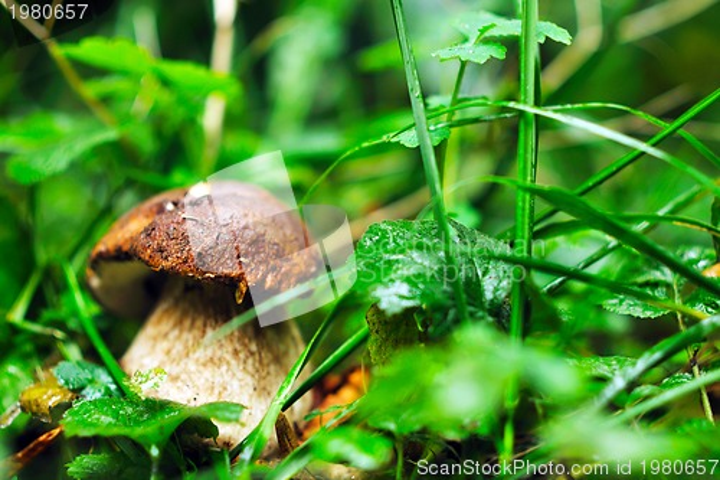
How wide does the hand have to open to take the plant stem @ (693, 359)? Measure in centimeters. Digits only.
0.2

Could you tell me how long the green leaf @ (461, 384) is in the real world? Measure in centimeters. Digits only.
5.7

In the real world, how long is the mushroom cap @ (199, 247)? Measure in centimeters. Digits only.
7.9

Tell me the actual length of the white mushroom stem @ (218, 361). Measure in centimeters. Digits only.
7.4

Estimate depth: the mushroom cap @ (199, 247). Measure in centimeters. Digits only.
28.8

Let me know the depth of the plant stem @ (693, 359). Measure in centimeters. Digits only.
26.7

